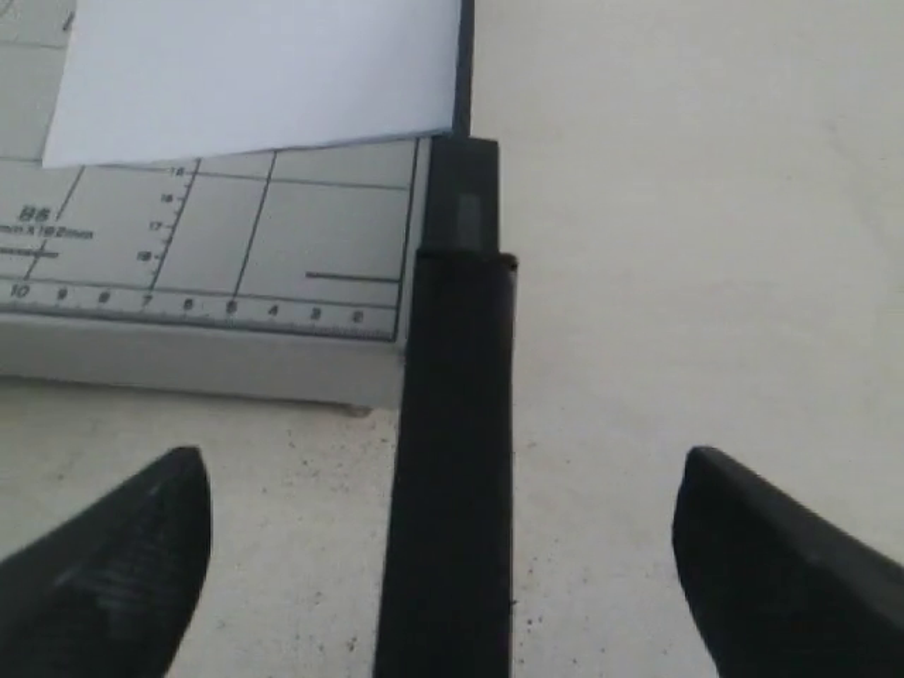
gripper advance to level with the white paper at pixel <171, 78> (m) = 0.125
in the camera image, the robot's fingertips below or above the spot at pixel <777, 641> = above
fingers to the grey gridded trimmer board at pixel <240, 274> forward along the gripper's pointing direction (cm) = 6.4
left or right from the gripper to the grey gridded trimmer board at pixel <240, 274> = left
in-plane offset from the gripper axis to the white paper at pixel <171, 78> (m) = 0.083 left, then 0.064 up
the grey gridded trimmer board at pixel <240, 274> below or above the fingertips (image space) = above
